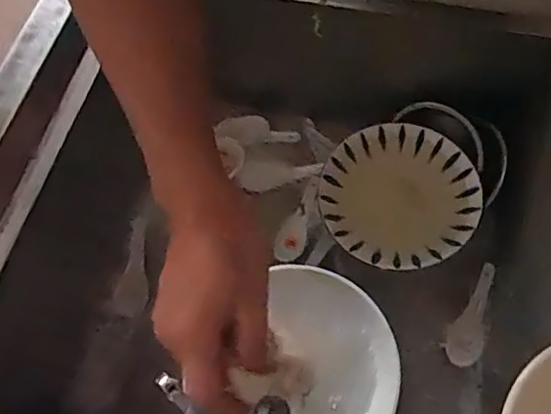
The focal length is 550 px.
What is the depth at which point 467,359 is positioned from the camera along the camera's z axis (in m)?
0.613

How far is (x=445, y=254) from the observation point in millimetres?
629

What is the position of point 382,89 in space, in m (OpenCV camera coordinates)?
(0.152, -0.166, 0.758)

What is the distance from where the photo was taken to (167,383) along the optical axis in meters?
0.254

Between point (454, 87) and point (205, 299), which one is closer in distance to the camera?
point (205, 299)

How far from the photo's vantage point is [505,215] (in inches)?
25.34

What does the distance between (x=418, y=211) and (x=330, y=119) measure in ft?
0.614

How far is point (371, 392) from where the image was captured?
19.07 inches

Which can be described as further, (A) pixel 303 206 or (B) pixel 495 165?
(A) pixel 303 206

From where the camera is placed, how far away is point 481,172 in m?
0.644

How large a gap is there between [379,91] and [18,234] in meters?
0.499

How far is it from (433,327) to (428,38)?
379 mm

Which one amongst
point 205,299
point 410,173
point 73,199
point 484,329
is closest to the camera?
point 205,299

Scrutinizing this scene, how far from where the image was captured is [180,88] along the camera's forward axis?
38.3 cm

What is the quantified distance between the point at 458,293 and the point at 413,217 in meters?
0.106

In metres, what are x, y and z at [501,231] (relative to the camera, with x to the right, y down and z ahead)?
(0.268, 0.029, 0.639)

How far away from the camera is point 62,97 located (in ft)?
1.716

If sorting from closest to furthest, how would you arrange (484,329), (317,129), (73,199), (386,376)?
(386,376) → (73,199) → (484,329) → (317,129)

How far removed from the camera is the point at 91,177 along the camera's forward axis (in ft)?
1.790

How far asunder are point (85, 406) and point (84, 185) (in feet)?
0.808

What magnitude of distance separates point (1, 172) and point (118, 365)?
27.0cm

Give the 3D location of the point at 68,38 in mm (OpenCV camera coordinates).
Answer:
(-200, -164, 531)

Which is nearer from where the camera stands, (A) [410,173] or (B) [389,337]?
(B) [389,337]
